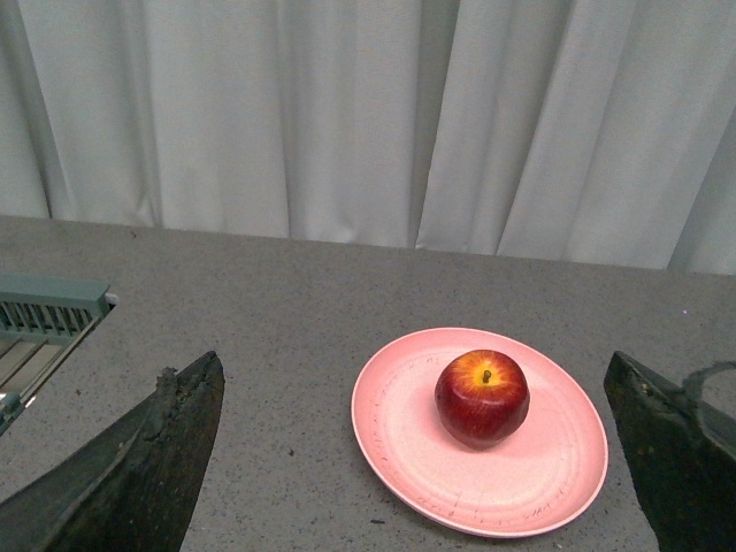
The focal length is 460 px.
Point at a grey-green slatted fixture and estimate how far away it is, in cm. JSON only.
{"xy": [46, 312], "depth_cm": 59.7}
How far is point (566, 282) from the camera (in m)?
0.67
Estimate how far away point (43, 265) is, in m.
0.64
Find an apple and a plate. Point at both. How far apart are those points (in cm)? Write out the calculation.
Apple: at (482, 397), depth ~ 37.4 cm
Plate: at (403, 450), depth ~ 40.5 cm
Gap in the image plane ~ 8.3 cm
Depth gap = 40.5 - 37.4 = 3.1 cm
Distance = sqrt(gap in the image plane**2 + depth gap**2) = sqrt(8.3**2 + 3.1**2) = 8.9 cm
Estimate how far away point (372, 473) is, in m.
0.39
